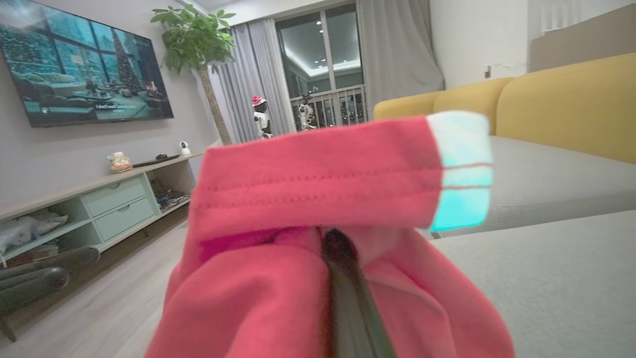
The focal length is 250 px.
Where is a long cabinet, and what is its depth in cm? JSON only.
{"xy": [115, 204], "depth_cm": 152.2}
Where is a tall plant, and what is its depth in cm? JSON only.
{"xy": [194, 35], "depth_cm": 257.8}
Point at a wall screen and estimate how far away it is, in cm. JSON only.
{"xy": [85, 70], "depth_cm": 167.0}
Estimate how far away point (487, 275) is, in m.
0.38
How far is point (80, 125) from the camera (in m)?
1.67
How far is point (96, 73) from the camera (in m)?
1.74
